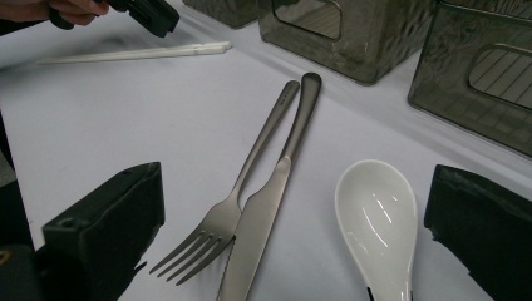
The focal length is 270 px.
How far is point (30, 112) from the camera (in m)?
0.28
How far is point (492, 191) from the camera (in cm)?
6.8
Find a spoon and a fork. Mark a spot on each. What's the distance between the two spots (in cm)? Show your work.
Spoon: pixel (375, 197), depth ≈ 14.6 cm
Fork: pixel (211, 236), depth ≈ 15.7 cm
Gap in the image plane ≈ 9.3 cm
Depth gap = 15.7 − 14.6 = 1.1 cm
Distance = √(gap in the image plane² + depth gap²) = √(9.3² + 1.1²) = 9.4 cm
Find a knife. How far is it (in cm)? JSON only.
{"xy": [259, 212], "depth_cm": 16.5}
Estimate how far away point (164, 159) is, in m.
0.21
